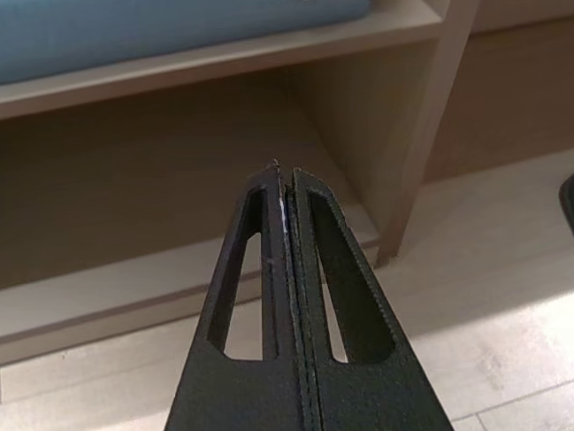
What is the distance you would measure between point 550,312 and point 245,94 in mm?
607

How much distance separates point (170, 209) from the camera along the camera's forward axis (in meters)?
0.857

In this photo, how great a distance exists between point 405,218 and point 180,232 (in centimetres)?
32.0

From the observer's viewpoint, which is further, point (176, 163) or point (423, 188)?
point (423, 188)

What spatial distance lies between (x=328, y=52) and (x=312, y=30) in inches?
1.05

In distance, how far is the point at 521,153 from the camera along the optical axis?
109.6 cm

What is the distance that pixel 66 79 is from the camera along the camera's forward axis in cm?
49.7

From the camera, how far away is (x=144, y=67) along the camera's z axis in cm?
51.4

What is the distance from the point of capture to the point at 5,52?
0.467 meters

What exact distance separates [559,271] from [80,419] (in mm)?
738

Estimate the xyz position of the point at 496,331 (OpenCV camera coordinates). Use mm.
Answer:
(297, 165, 851)

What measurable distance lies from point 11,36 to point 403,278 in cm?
64.6

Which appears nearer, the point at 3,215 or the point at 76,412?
the point at 76,412

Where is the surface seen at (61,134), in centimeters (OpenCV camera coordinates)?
(-38.1, -13.7, 94.1)

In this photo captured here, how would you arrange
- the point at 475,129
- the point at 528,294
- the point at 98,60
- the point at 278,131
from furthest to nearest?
the point at 475,129
the point at 278,131
the point at 528,294
the point at 98,60

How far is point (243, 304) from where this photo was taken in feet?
2.714

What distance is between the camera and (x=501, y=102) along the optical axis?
118.9 centimetres

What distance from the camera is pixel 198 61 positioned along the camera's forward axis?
525mm

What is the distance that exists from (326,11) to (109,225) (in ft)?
1.490

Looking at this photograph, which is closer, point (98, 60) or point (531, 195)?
point (98, 60)

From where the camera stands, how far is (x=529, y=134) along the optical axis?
1131 mm

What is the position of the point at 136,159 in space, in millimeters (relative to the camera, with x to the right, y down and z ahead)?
(-245, -91, 917)

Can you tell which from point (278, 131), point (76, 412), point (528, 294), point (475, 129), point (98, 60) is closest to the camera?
point (98, 60)
